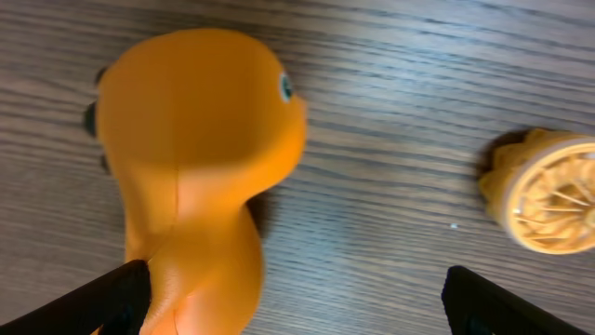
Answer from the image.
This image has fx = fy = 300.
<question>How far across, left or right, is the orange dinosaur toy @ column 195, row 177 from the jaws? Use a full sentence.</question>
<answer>The arm's lateral step to align the jaws with the orange dinosaur toy @ column 195, row 177 is 3.1 centimeters left.</answer>
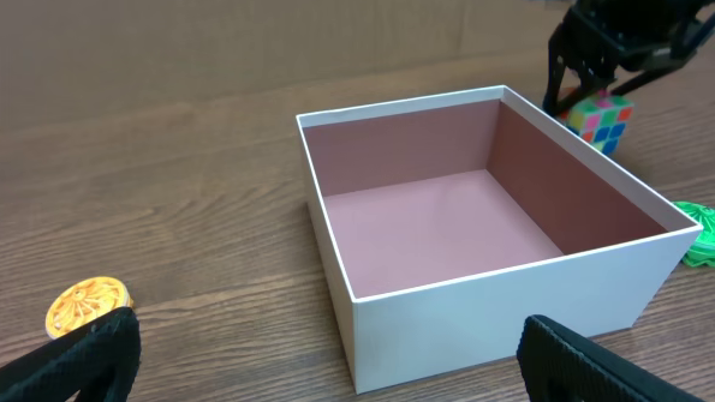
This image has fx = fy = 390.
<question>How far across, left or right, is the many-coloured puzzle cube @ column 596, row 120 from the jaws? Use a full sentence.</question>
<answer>The arm's lateral step to align the jaws with the many-coloured puzzle cube @ column 596, row 120 is 25.1 centimeters right.</answer>
